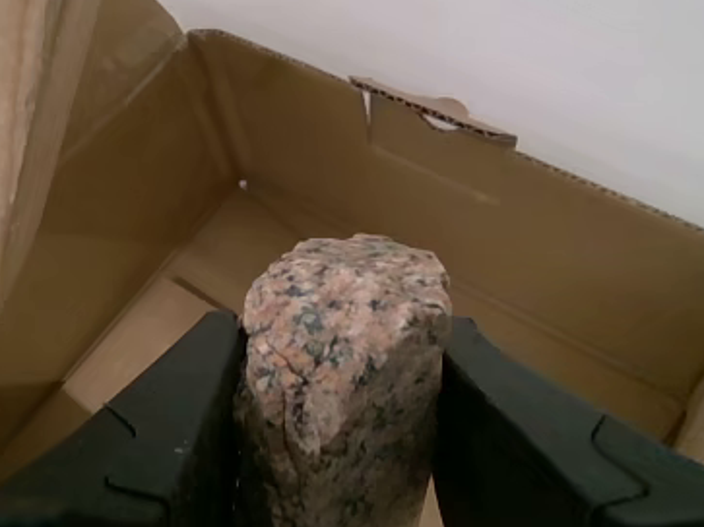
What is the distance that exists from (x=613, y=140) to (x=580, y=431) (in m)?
0.341

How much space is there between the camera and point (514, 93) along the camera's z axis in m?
0.411

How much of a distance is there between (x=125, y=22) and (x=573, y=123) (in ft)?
0.764

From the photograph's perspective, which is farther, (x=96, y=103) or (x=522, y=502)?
(x=96, y=103)

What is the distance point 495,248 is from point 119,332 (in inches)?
6.82

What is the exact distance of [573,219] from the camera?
26.5cm

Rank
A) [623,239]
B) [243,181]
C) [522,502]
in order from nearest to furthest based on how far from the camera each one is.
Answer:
[522,502] → [623,239] → [243,181]

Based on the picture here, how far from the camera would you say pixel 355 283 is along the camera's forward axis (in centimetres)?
9.1

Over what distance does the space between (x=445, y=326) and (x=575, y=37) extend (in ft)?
1.243

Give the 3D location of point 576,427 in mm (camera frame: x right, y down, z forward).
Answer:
(21, 15, 75)

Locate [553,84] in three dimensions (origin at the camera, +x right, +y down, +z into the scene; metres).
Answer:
(0.107, -0.097, 0.412)

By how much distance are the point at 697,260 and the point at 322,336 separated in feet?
0.631

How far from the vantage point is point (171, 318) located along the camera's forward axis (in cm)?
34.7

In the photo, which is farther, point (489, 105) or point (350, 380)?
point (489, 105)

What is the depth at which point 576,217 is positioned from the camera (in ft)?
0.861

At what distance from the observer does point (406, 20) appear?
17.73 inches

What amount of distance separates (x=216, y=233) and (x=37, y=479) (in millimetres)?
316

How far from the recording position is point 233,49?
1.001 feet

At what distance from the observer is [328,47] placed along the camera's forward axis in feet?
1.463

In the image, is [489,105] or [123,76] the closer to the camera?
[123,76]

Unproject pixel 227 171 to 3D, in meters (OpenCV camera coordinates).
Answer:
(-0.063, -0.047, 0.375)

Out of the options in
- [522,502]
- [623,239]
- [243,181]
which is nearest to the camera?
[522,502]

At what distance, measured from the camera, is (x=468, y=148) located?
0.267 metres
